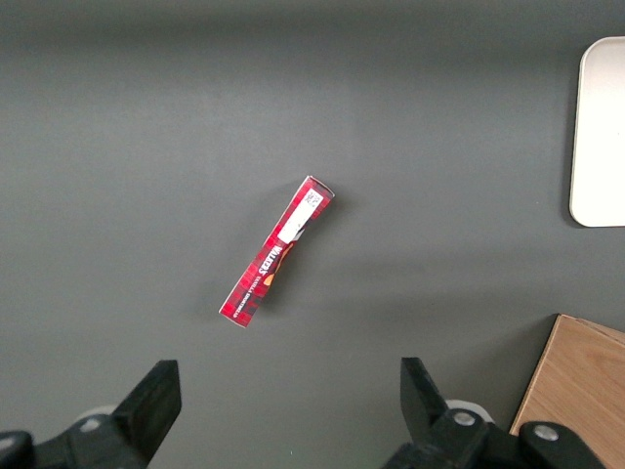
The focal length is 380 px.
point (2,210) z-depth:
0.463m
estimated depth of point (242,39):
0.521m
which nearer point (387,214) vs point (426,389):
Point (426,389)
